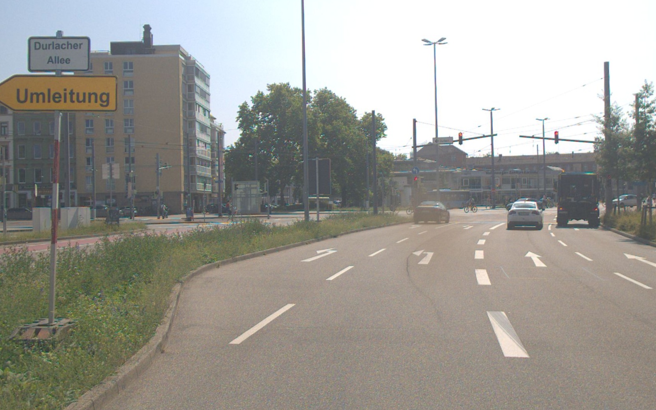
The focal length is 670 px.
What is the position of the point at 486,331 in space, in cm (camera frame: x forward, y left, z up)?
(795, -190, -144)

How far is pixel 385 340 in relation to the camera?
7.46m

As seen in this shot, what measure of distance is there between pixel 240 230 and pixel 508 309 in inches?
505

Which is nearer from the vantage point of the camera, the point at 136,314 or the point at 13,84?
the point at 13,84

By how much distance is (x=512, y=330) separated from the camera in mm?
7964

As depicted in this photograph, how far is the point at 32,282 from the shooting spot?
8.72 meters

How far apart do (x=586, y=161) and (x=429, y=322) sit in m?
33.7

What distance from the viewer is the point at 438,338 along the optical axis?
7.60 meters

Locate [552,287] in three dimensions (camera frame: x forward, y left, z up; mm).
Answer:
(12088, -4105, -1437)

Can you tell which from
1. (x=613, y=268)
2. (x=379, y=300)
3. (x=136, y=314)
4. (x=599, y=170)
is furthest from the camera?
(x=599, y=170)

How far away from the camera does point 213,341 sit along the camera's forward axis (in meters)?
7.40

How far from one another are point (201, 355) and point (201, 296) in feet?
13.6

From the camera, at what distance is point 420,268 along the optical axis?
15293 millimetres

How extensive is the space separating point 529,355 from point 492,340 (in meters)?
0.61

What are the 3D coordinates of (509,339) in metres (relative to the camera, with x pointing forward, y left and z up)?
(7.53, -2.06, -1.45)

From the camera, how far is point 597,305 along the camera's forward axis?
9983 millimetres

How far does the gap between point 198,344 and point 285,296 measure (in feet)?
12.5

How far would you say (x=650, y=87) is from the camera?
28511mm

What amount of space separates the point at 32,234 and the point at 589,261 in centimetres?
2328

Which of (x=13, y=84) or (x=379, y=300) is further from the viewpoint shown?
(x=379, y=300)

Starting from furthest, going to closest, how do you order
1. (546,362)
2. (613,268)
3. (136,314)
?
(613,268)
(136,314)
(546,362)

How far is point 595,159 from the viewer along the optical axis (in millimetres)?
40342

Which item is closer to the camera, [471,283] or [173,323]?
[173,323]
